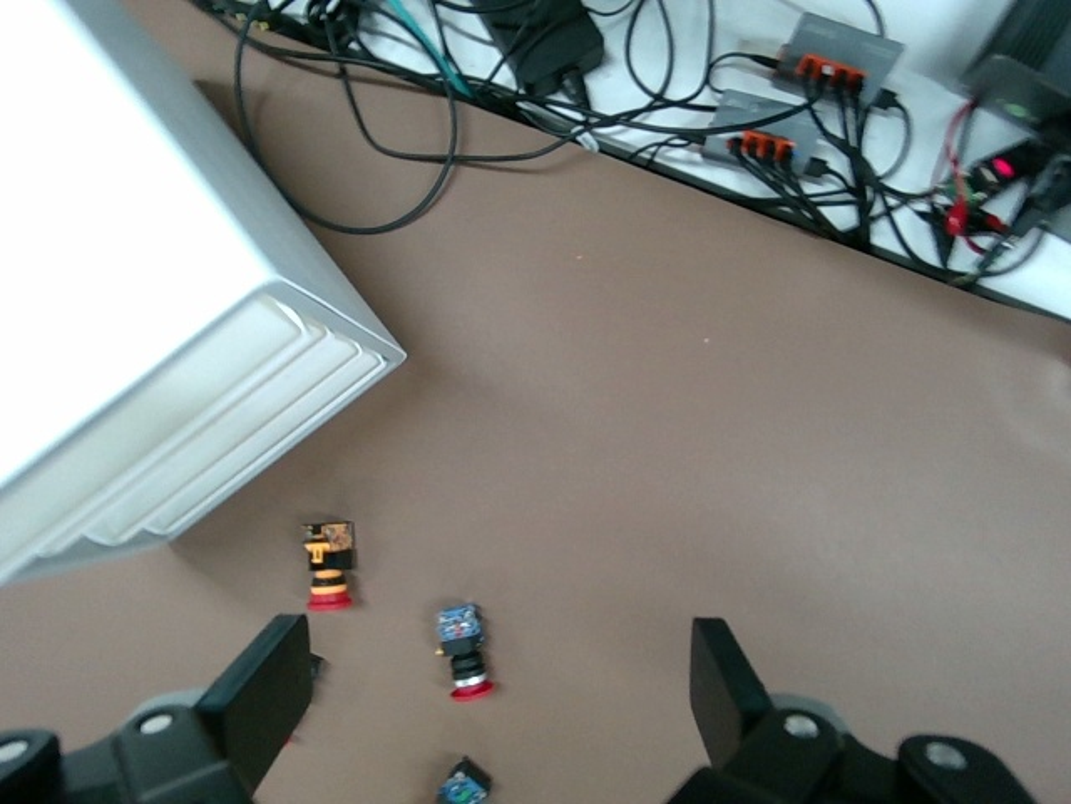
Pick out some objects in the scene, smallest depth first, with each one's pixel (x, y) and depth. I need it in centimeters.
- white plastic box: [169, 327]; 31.0 cm
- small toy figure: [459, 628]; 55.7 cm
- small toy figure: [330, 546]; 55.7 cm
- black power adapter: [548, 46]; 59.5 cm

